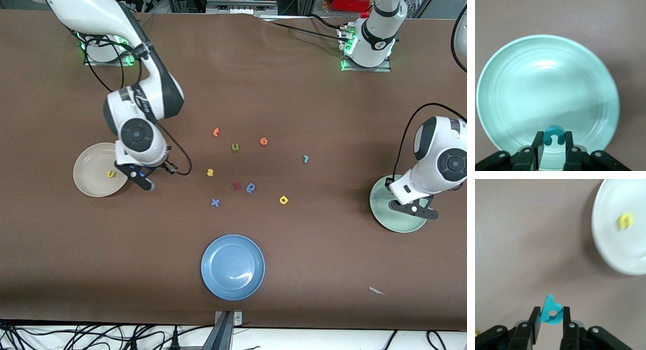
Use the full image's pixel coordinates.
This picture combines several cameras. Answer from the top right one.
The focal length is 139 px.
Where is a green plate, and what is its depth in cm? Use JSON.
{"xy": [536, 85], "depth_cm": 20.0}
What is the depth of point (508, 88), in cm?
20.5
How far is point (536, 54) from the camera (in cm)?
18.8
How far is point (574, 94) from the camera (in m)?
0.196
